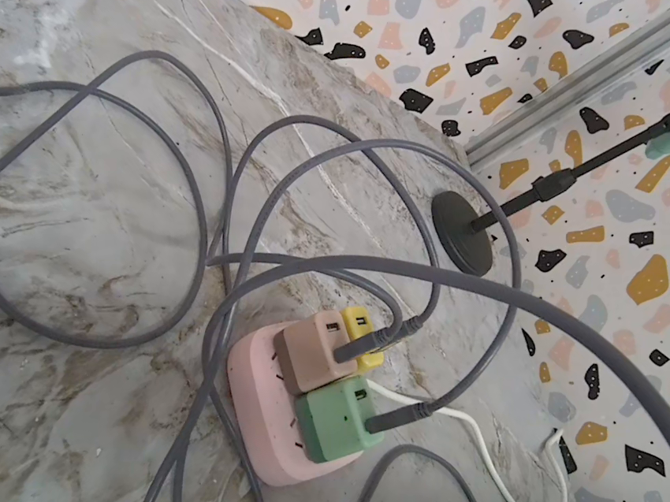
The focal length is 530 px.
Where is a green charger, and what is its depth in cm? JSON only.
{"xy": [332, 410], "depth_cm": 32.9}
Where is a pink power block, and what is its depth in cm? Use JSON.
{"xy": [258, 393], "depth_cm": 33.5}
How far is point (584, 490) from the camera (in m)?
0.662
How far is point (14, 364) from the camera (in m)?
0.273
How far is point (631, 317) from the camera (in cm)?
67.3
